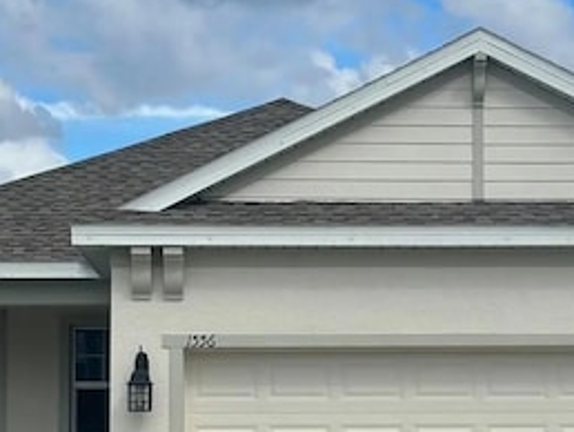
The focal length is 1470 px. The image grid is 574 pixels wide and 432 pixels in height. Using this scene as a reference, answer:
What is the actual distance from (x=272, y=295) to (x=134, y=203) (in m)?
1.35

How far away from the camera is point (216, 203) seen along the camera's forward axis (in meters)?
12.2

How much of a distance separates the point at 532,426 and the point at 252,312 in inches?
95.6

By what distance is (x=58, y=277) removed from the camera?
1383 cm

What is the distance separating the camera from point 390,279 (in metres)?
11.7

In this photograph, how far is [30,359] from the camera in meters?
15.0

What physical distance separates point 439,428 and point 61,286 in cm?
425

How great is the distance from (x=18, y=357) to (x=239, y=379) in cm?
397

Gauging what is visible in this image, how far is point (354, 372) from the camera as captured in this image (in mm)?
11783

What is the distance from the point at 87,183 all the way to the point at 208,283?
5.38 metres

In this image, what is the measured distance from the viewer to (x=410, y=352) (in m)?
11.7

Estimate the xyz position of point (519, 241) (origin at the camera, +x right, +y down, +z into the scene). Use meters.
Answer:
(1.83, 0.20, 11.50)

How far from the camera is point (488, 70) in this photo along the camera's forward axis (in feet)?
40.5

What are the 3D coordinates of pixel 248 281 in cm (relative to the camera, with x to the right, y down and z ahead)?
(-31, 53, 1174)

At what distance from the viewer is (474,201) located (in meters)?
12.2

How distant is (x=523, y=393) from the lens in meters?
11.7

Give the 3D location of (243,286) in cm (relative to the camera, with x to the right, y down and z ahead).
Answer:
(-35, 56, 1173)

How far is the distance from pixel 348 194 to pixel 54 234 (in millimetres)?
3762
